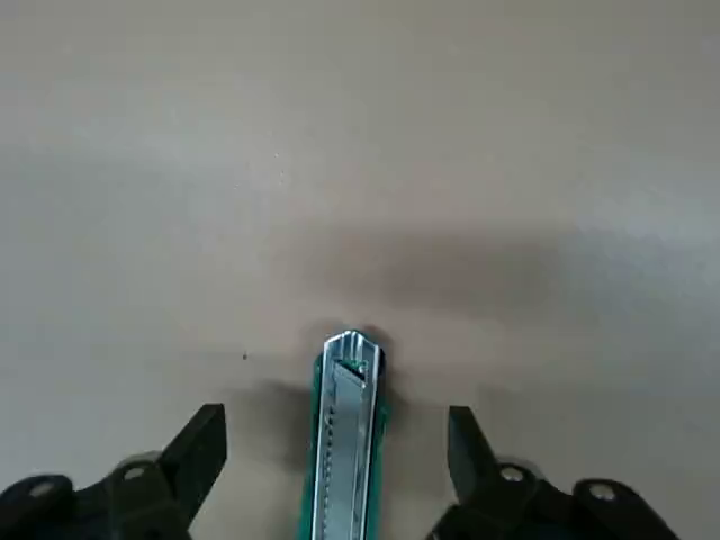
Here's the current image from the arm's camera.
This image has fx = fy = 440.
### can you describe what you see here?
a long silver and green object lies on a plain, pale beige surface with soft shadows around it. two black gripper fingers come in from the bottom corners, one on each side of it. the rest of the surface is mostly empty apart from a few tiny specks.

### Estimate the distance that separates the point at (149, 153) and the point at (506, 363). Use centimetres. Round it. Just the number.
17

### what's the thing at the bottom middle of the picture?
it's a long, narrow object with a shiny silver metal top and green sides, possibly a stapler.

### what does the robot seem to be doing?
probably lining up to grasp an object

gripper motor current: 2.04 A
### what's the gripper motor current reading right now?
2.04 A

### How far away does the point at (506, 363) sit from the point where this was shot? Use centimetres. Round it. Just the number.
17

